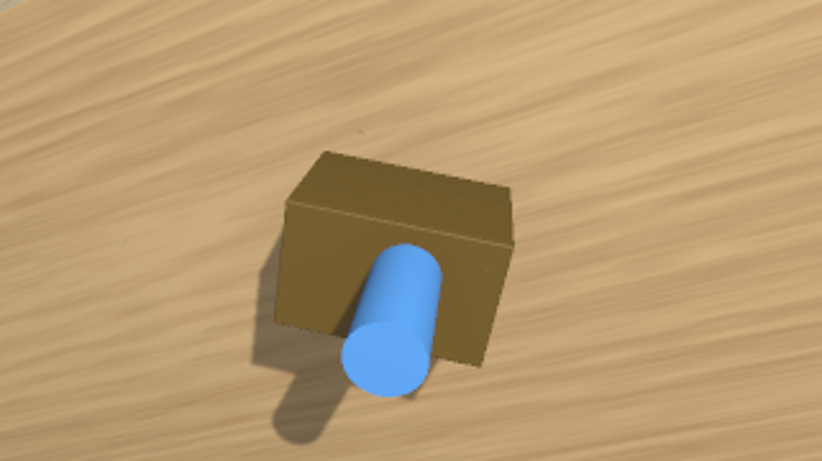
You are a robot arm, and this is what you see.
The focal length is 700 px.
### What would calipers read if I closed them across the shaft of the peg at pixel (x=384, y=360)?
21 mm.

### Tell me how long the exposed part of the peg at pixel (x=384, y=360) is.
45 mm.

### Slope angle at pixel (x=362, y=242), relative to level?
0°.

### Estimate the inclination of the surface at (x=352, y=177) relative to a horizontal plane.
90°.

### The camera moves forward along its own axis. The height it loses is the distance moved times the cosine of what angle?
23°.

